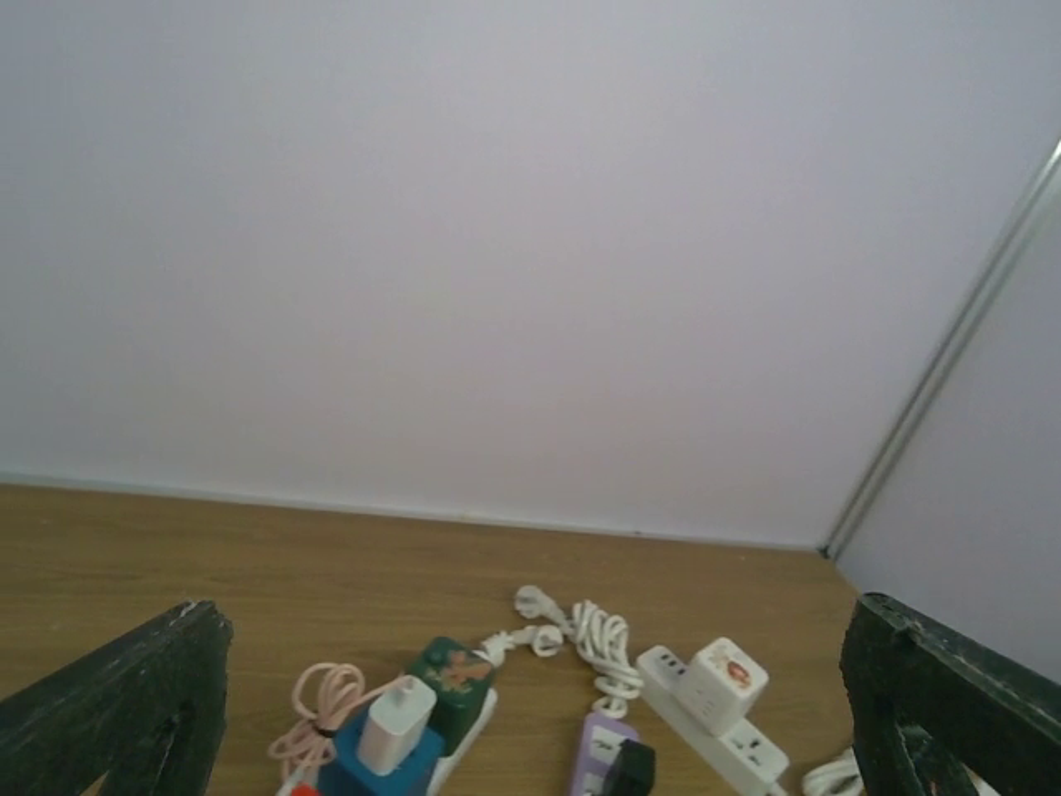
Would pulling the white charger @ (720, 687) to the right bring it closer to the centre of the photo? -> no
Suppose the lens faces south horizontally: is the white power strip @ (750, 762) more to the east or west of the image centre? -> west
